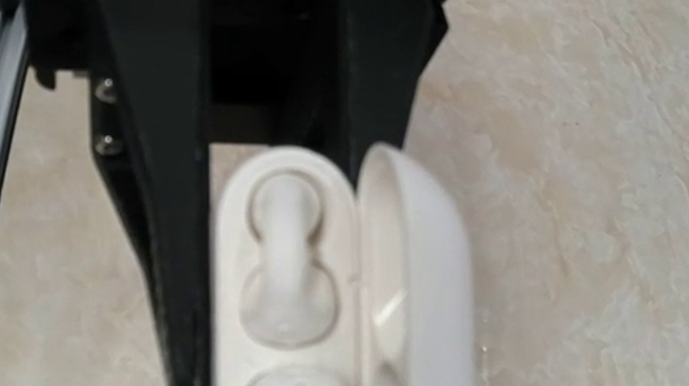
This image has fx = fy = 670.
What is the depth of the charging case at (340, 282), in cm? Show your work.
Actual span: about 3.9 cm
Endpoints: (215, 283), (471, 281)
Apparent span = sqrt((471 - 215)^2 + (283 - 281)^2) = 256 px
Distance = focal length * actual span / apparent span = 670 * 3.9 / 256 = 10.2 cm
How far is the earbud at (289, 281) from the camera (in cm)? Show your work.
Actual span: about 2.7 cm
Endpoints: (289, 175), (289, 347)
Apparent span = 347 - 175 = 172 px
Distance = focal length * actual span / apparent span = 670 * 2.7 / 172 = 10.5 cm
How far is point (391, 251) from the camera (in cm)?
9.9
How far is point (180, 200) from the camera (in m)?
0.111
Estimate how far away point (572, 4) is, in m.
0.556
